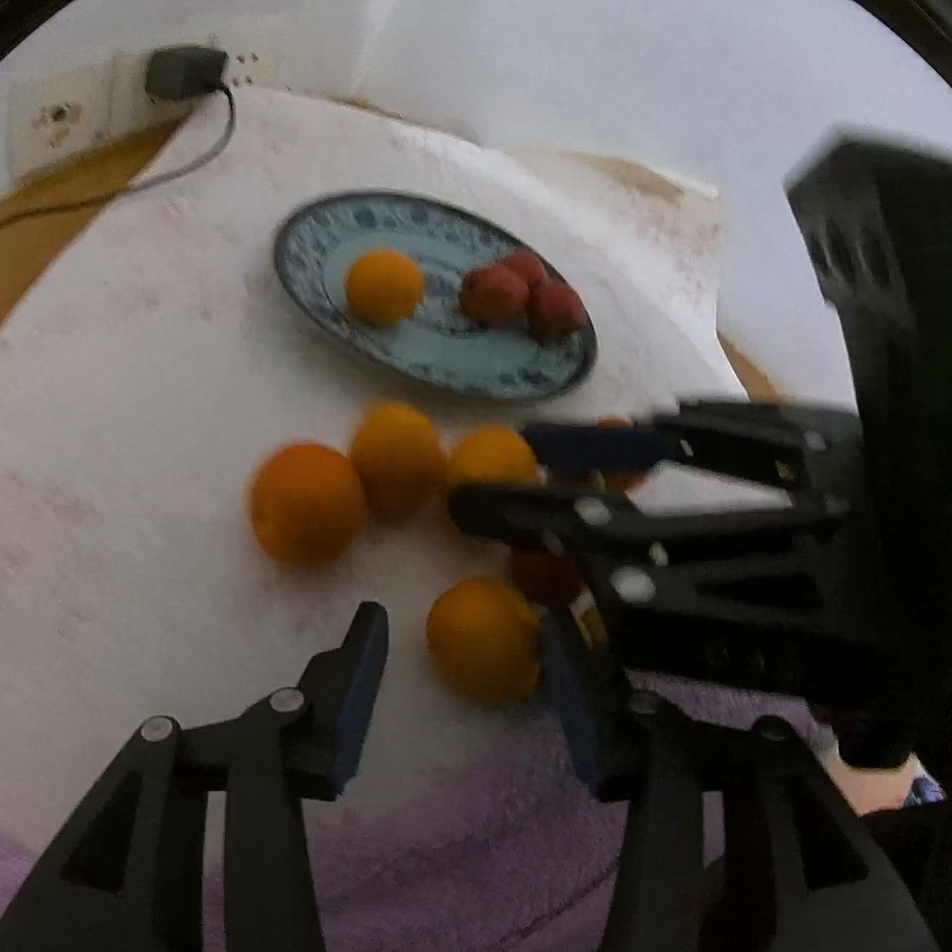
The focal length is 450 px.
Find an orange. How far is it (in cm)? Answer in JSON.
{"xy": [305, 497], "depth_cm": 11.1}
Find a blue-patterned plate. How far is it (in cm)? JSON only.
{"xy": [440, 348], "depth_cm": 19.7}
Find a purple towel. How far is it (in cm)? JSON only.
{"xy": [501, 860], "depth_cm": 9.9}
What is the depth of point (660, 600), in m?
0.072
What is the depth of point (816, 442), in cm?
10.9
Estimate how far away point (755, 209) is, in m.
0.302
